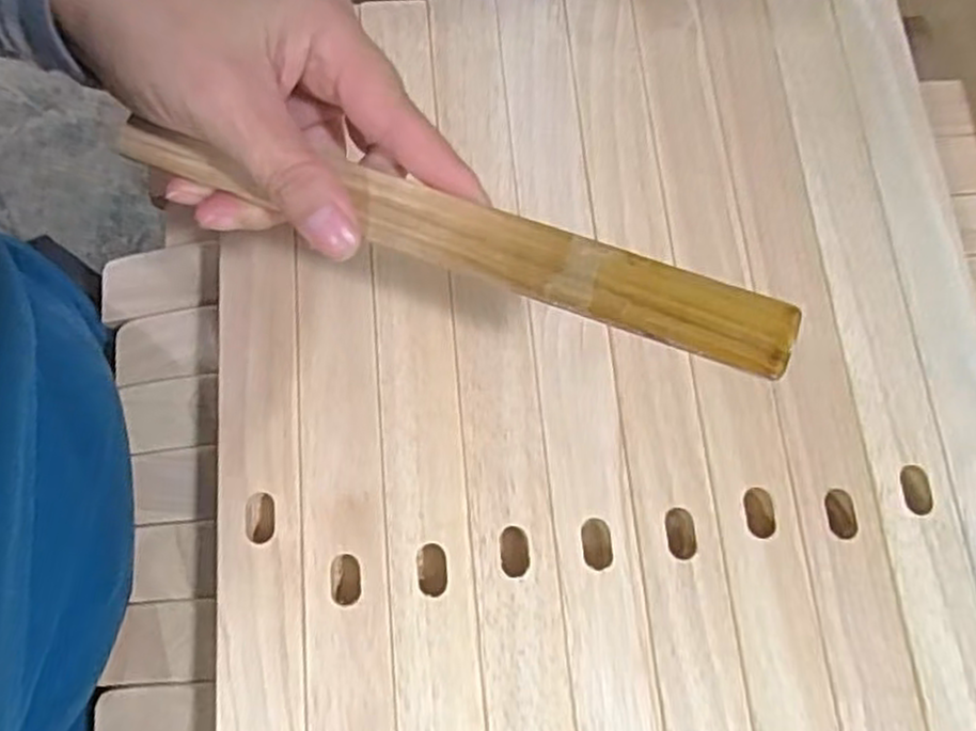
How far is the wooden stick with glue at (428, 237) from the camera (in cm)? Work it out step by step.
Endpoints: (123, 125), (794, 348)
Actual size ≈ 21.0 cm
Size in the image = √((794 - 123)² + (348 - 125)²) = 707 px
Focal length ≈ 790 px
Depth = focal length · actual size / size in the image = 790 · 21.0 / 707 = 23.5 cm
